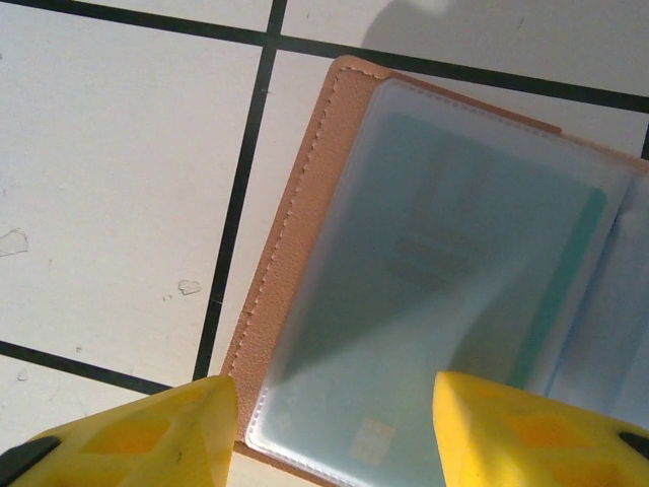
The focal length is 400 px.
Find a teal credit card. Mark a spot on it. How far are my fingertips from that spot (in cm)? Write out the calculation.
Where the fingertips would meet: at (333, 395), depth ≈ 9.3 cm
Teal credit card: at (453, 242), depth ≈ 9.2 cm
Ahead = object depth - fingertip depth = 9.2 - 9.3 = -0.1 cm
Right of the fingertips ≈ 2.8 cm
Down from the fingertips ≈ -3.5 cm
Total distance = √(ahead² + right² + down²) = √((-0.1)² + 2.8² + (-3.5)²) = 4.5 cm
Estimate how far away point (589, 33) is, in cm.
9.9
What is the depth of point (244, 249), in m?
0.108
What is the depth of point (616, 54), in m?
0.098
